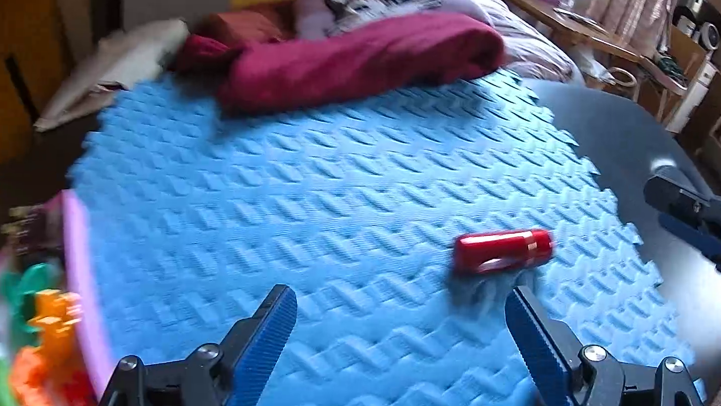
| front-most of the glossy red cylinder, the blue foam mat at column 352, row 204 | the glossy red cylinder |
